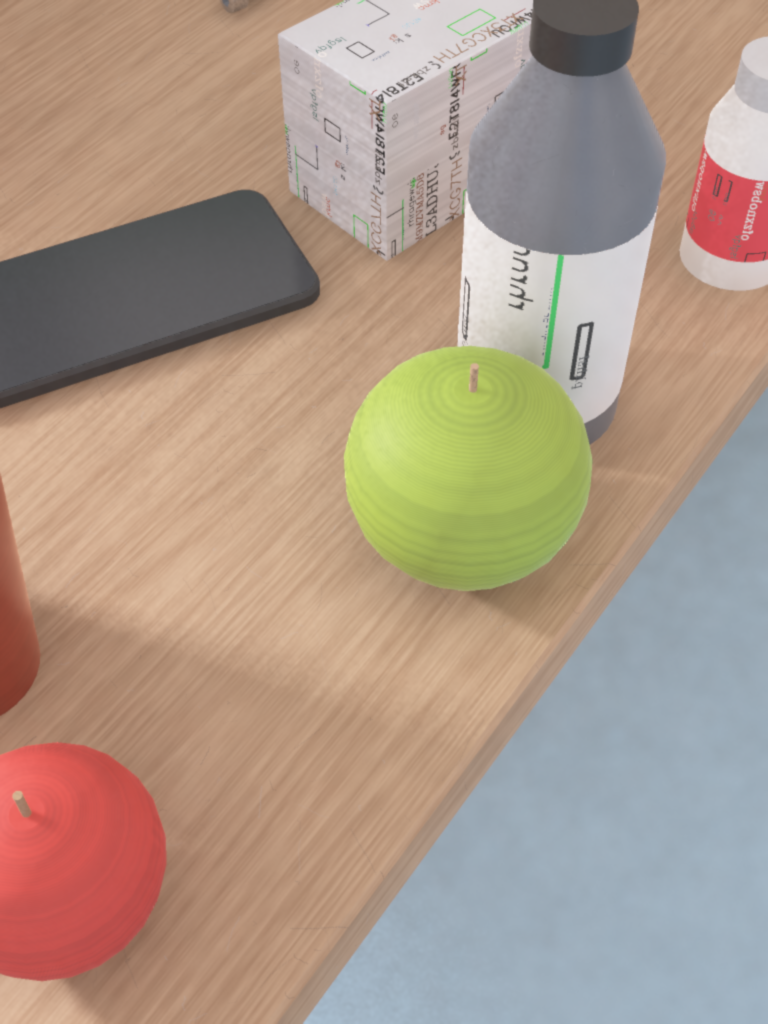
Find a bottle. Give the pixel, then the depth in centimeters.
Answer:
(564,206), 38.8 centimeters

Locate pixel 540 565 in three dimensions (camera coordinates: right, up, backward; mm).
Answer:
(50, -17, -417)

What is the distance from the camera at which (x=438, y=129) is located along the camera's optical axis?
0.514 metres

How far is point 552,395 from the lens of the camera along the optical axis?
405 millimetres

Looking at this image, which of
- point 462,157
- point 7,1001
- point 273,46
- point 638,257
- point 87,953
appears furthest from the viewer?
point 273,46

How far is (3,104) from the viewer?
2.008ft

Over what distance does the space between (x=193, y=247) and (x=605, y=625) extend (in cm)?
84.2

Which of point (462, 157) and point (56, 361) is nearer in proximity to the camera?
point (56, 361)

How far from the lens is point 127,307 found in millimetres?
515

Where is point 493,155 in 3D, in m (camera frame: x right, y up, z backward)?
(0.033, 0.108, -0.395)

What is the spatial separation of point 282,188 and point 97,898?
344 mm

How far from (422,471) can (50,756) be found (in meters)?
0.134

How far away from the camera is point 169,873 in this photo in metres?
0.380

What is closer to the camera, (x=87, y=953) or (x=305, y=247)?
(x=87, y=953)

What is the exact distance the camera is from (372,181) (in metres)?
0.518

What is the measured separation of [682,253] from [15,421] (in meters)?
0.277

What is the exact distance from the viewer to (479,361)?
16.01 inches

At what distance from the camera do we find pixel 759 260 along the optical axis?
0.520 m
